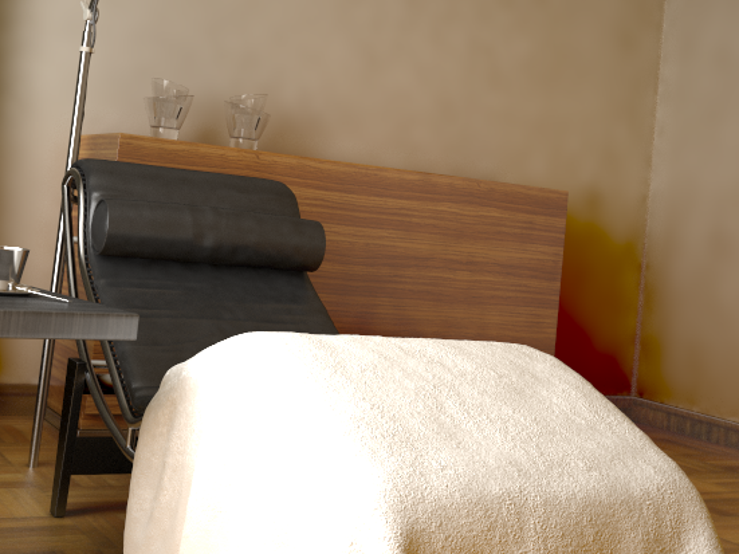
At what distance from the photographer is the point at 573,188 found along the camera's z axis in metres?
4.85

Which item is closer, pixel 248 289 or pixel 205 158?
pixel 248 289

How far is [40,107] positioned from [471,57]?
65.7 inches

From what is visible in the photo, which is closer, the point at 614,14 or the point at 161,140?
the point at 161,140

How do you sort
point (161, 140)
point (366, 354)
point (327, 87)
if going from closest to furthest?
point (366, 354), point (161, 140), point (327, 87)

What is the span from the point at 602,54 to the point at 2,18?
244 cm

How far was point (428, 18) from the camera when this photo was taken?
14.6 ft

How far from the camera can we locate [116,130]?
391 cm

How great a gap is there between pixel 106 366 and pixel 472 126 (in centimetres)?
224

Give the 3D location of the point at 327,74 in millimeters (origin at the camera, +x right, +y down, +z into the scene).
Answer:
(-152, -734, 4263)

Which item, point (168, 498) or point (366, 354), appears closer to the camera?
point (366, 354)

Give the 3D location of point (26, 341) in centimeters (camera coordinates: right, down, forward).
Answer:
(-108, 20, 384)

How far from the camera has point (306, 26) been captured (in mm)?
4204

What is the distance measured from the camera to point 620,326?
16.5 ft

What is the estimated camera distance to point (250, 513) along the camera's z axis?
1812 millimetres

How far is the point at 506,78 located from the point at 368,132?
0.67 m

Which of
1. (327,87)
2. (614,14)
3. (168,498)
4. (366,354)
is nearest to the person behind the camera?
(366,354)

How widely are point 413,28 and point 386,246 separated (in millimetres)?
970

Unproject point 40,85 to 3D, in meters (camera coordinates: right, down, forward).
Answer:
(-1.05, -0.61, 3.78)

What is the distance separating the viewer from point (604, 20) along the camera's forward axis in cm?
486

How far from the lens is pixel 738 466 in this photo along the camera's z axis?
4198 mm

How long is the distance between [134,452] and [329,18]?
7.49 ft

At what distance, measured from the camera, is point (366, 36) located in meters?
4.32
